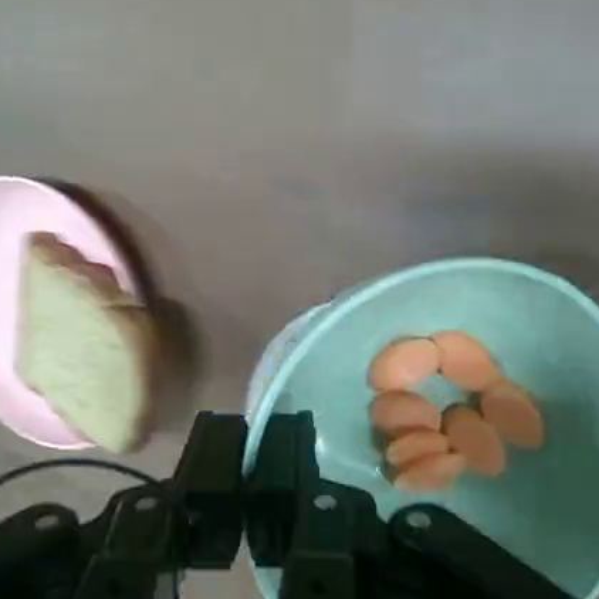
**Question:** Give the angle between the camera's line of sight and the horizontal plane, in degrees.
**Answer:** 61

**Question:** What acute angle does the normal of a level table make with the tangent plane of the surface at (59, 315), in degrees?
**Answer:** 77

